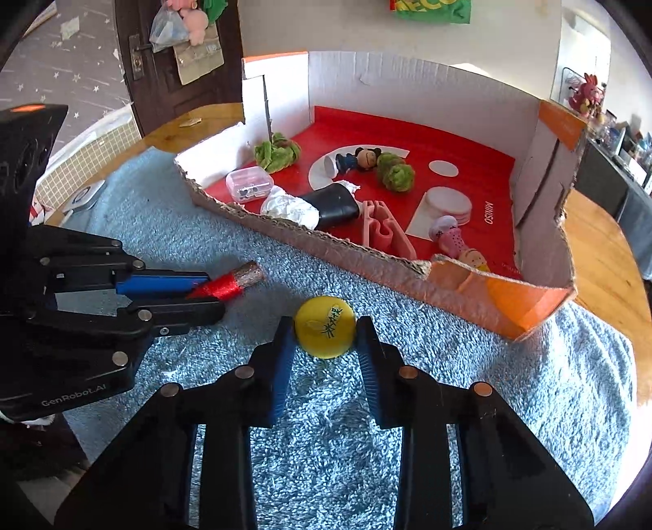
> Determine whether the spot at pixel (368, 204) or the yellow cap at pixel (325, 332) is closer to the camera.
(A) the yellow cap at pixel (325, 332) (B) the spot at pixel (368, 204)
A
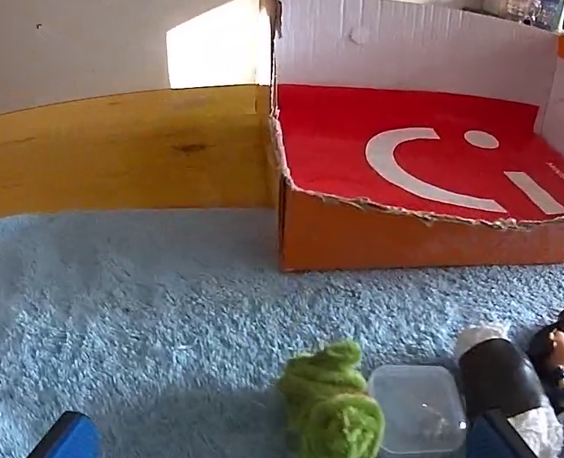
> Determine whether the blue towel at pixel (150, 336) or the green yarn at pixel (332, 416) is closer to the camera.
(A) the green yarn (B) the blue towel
A
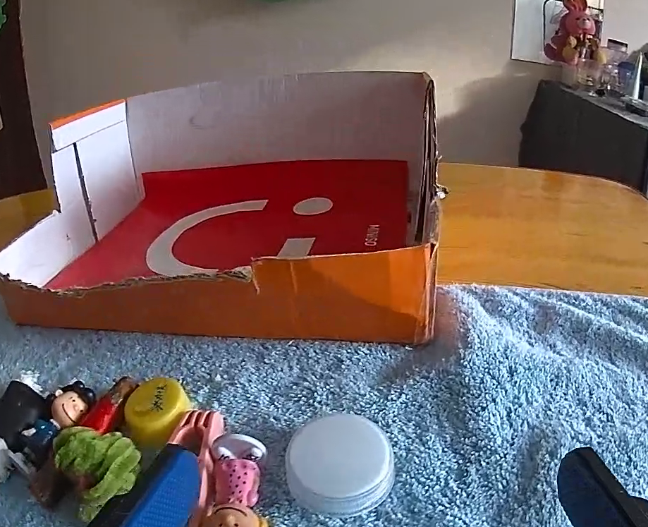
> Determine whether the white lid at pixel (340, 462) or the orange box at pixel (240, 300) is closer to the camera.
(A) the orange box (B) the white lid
B
